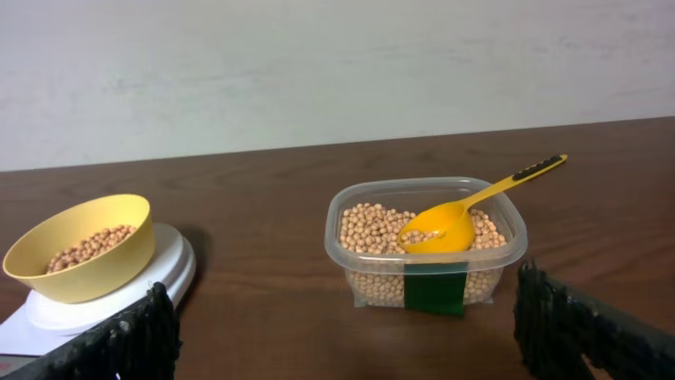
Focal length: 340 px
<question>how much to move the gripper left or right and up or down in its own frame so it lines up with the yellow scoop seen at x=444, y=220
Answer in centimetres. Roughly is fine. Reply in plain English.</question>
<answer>To center the yellow scoop seen at x=444, y=220 on the tool axis, the gripper moves 10 cm to the right and 8 cm down.</answer>
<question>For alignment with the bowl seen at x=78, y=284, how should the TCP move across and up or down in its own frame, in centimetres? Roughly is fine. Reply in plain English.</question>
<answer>To center the bowl seen at x=78, y=284 on the tool axis, the gripper moves 21 cm to the left and 11 cm down.</answer>
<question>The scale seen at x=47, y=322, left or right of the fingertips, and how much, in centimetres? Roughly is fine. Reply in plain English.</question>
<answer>With respect to the gripper tips, the lateral displacement of the scale seen at x=47, y=322 is 25 cm to the left.</answer>
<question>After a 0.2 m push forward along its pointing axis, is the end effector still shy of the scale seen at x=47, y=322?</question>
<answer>No.</answer>
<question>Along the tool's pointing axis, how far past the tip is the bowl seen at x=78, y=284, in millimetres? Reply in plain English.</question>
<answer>In the gripper's forward direction, the gap from the tips to the bowl seen at x=78, y=284 measures 145 mm.</answer>
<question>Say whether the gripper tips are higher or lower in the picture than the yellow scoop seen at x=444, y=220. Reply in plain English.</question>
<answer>In the picture, the gripper tips appear lower than the yellow scoop seen at x=444, y=220.</answer>
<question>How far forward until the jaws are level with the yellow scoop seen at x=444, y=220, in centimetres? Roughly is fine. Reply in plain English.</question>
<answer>The remaining forward travel before the fingers are even with the yellow scoop seen at x=444, y=220 is 19 cm.</answer>
